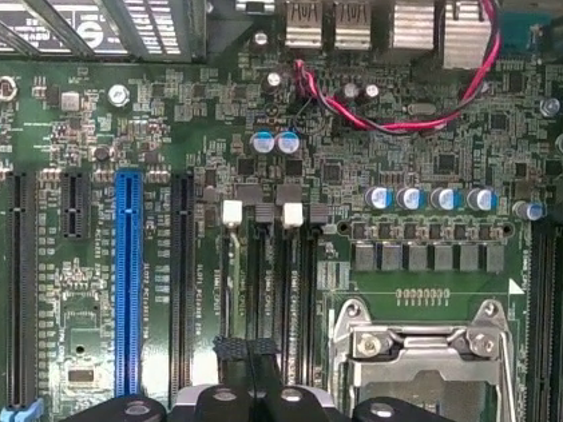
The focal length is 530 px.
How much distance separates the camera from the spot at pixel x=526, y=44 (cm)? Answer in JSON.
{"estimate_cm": 21.6}
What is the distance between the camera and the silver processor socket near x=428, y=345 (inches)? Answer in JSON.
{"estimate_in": 8.4}
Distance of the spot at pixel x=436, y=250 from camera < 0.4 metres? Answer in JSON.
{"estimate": true}
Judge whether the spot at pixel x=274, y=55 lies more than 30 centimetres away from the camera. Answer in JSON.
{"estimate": false}
